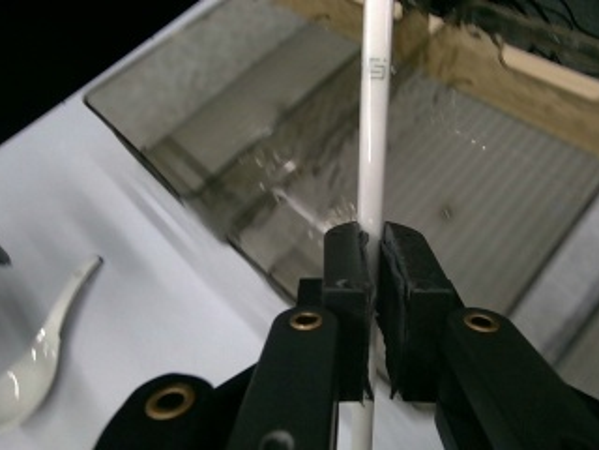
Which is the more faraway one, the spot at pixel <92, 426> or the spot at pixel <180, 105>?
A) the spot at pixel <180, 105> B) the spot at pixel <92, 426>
A) the spot at pixel <180, 105>
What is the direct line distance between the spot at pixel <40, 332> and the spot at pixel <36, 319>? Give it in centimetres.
1.5 cm
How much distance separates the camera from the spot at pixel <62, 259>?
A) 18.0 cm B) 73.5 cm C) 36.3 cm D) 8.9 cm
C) 36.3 cm
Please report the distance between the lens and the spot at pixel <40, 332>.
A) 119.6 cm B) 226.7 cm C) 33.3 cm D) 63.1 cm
C) 33.3 cm
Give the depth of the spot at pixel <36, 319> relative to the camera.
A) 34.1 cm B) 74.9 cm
A) 34.1 cm
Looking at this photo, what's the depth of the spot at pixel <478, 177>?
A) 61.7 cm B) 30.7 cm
B) 30.7 cm
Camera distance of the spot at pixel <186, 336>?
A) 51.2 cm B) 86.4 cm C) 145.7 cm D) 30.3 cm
D) 30.3 cm
